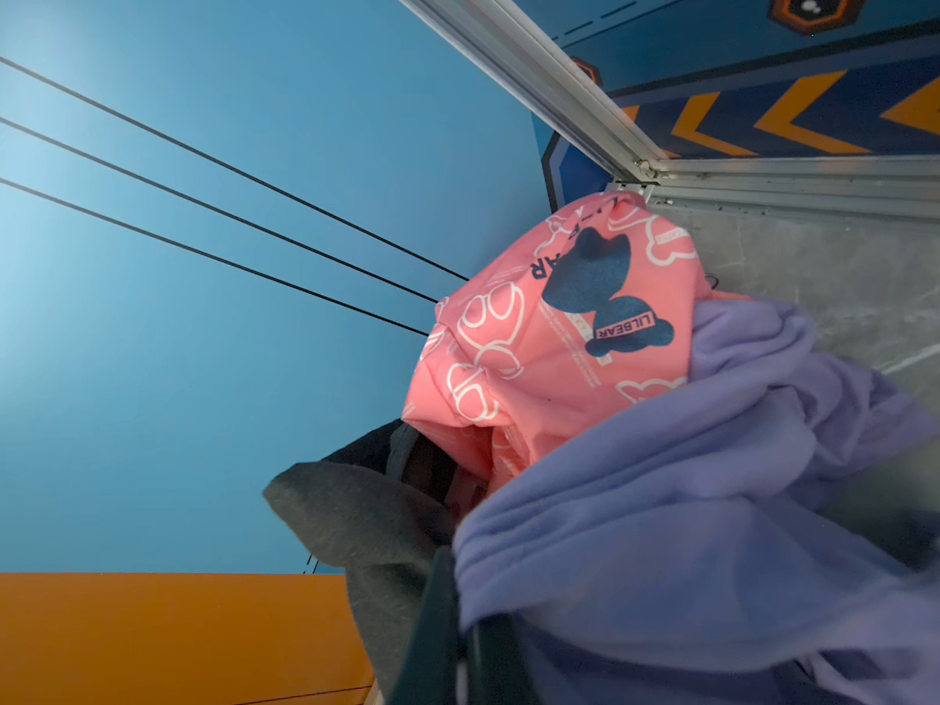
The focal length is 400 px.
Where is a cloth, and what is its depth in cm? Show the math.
Pixel: (513, 329)
Endpoints: (422, 432), (693, 248)
Size in the image = √((693 - 422)² + (432 - 248)²) = 328 px
Real size ≈ 17.2 cm
Depth = focal length · real size / size in the image = 400 · 17.2 / 328 = 21.0 cm
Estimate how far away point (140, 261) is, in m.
0.326
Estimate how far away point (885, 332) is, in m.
0.233
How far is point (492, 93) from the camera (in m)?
0.397
